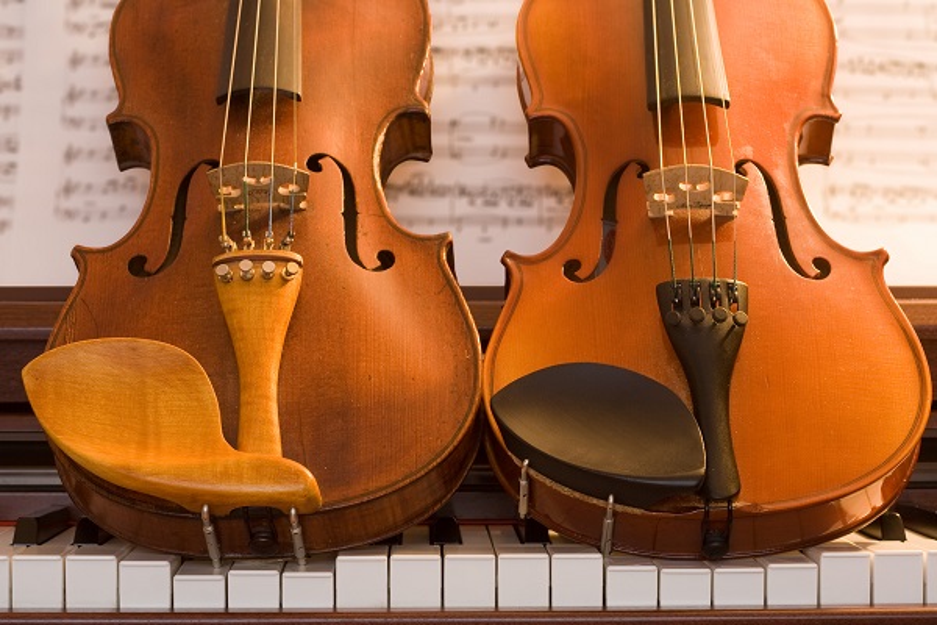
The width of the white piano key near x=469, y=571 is 2.2 centimeters.
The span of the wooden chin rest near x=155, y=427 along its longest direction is 13.9 centimeters.
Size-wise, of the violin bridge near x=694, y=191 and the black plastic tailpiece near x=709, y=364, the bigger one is the black plastic tailpiece.
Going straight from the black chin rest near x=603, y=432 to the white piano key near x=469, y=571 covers 8.2 centimeters.
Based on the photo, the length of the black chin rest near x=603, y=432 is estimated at 9.5 centimeters.
